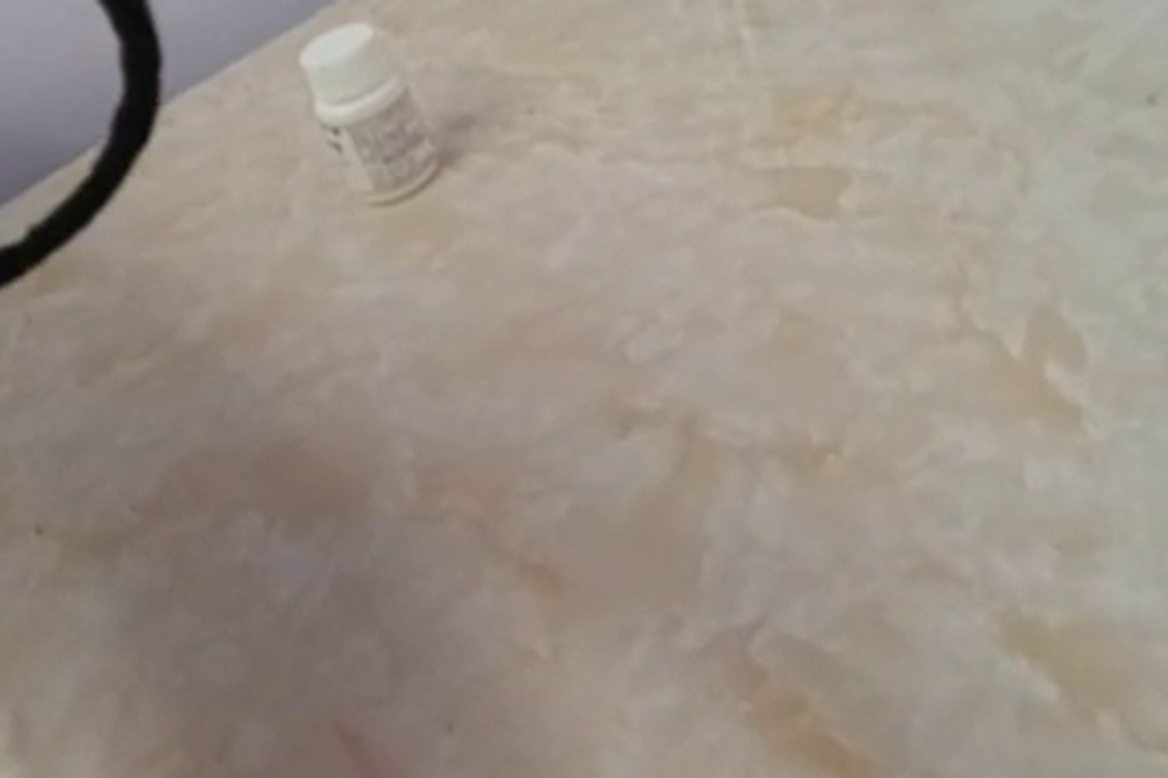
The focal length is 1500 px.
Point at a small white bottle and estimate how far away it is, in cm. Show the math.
Pixel: (371, 115)
Opposite edges: (326, 33), (410, 192)
Span in pixels = sqrt((410 - 326)^2 + (192 - 33)^2) = 180 px
Actual span: about 6.4 cm
Distance = focal length * actual span / span in pixels = 1500 * 6.4 / 180 = 53.3 cm
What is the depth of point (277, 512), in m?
0.434
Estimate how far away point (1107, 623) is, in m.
0.305
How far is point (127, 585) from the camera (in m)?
0.435
